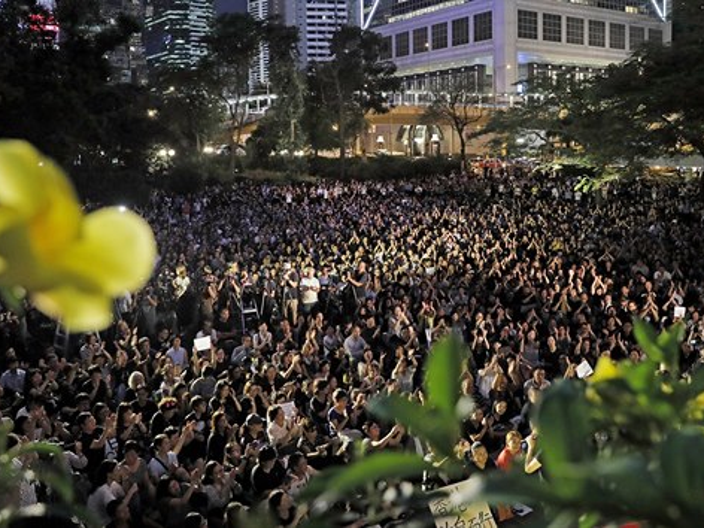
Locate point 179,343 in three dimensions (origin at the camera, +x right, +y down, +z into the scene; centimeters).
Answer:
(-204, 94, 969)

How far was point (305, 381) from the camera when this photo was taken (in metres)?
8.70

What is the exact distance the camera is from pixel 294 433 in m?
7.11

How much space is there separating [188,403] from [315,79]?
1560 inches

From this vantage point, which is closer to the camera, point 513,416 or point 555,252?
point 513,416

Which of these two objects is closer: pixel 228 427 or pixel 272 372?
pixel 228 427

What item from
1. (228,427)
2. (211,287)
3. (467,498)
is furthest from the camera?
(211,287)

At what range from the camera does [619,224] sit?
812 inches

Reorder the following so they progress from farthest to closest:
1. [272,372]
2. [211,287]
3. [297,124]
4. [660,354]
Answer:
1. [297,124]
2. [211,287]
3. [272,372]
4. [660,354]

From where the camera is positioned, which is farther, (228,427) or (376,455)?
(228,427)

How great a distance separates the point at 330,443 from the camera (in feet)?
22.2

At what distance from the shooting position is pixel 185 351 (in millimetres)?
10072

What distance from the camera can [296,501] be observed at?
87 centimetres

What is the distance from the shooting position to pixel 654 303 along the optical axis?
1199cm

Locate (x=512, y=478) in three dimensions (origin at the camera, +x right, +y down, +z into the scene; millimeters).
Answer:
(138, 185, 715)

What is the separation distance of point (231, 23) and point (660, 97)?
83.9 ft

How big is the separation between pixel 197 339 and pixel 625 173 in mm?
13598

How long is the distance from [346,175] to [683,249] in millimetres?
26614

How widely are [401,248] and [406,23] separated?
59918 mm

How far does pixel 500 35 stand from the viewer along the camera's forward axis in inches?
2492

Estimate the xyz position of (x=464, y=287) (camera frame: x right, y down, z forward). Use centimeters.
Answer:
(185, 38, 1361)

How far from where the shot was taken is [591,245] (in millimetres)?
17515

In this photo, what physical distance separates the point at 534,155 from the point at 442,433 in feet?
114
